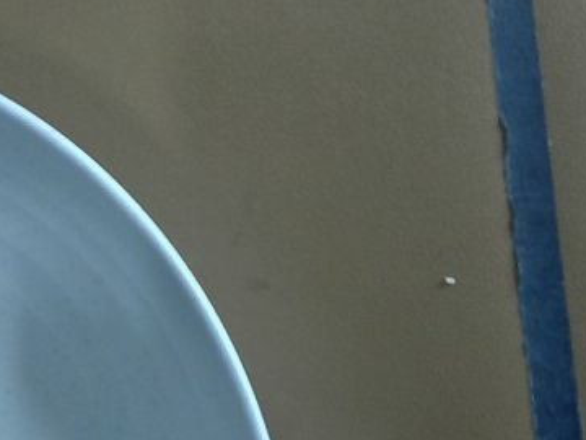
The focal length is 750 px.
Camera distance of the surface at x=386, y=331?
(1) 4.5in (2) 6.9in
(2) 6.9in
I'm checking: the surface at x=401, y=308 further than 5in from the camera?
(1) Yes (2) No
(1) Yes
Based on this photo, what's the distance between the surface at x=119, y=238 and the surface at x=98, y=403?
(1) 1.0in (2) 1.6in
(2) 1.6in
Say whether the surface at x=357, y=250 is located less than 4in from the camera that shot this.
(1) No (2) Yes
(1) No
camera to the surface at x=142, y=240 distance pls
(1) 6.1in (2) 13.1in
(1) 6.1in
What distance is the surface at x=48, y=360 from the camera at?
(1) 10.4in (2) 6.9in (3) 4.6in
(2) 6.9in
